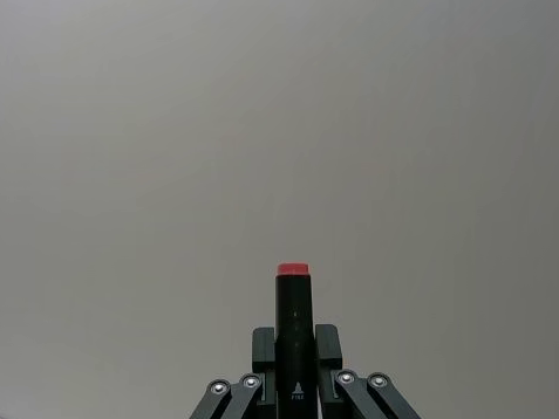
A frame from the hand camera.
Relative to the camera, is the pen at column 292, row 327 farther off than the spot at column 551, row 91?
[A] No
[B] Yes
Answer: [A] No
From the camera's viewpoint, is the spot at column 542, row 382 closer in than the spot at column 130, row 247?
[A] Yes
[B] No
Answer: [A] Yes
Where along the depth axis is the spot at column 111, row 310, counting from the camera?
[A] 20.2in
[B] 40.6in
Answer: [A] 20.2in
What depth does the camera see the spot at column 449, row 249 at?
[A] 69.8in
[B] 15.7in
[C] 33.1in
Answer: [B] 15.7in
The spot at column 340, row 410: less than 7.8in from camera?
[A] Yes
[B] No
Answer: [A] Yes
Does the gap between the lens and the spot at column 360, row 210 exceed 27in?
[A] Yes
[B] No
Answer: [B] No
